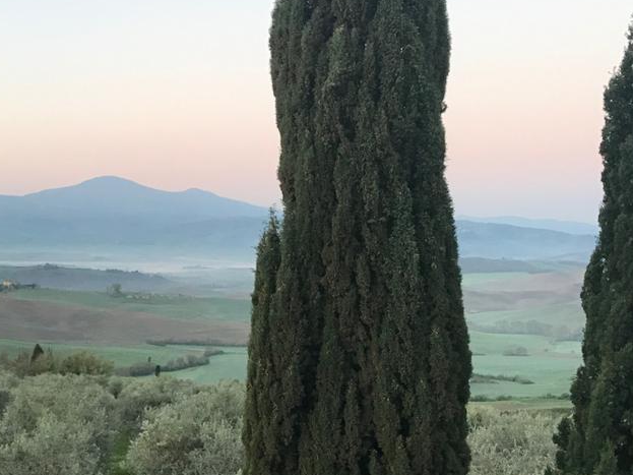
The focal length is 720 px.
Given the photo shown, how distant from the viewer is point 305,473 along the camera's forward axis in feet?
32.8

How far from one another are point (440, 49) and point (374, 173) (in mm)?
2339

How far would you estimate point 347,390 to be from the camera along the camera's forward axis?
9969 millimetres

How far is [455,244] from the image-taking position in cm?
1074

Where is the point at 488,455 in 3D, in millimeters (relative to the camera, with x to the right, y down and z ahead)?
(5068, 6490, 21585)

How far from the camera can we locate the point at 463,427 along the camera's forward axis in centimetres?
1004

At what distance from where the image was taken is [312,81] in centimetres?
1100

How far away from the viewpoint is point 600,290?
934 cm

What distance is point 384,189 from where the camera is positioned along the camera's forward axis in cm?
1033

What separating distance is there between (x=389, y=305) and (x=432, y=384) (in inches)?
47.7

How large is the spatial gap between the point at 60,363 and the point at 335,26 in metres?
57.7

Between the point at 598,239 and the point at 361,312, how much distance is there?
3.13m

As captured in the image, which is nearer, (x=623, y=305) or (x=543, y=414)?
(x=623, y=305)

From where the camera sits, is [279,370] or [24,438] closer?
[279,370]

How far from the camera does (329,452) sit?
9.86 metres

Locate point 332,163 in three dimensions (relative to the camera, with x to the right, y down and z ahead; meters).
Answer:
(0.21, -1.05, 10.57)

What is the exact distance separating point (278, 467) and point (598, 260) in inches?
204

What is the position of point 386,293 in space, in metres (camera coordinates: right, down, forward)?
(0.95, 0.78, 10.05)

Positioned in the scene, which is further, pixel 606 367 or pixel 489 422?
pixel 489 422

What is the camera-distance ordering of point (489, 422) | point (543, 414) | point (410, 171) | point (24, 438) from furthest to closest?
point (543, 414) > point (489, 422) > point (24, 438) > point (410, 171)

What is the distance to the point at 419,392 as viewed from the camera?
9.64m

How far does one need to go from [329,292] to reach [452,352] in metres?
1.89

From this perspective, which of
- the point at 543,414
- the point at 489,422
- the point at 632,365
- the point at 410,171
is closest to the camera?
the point at 632,365
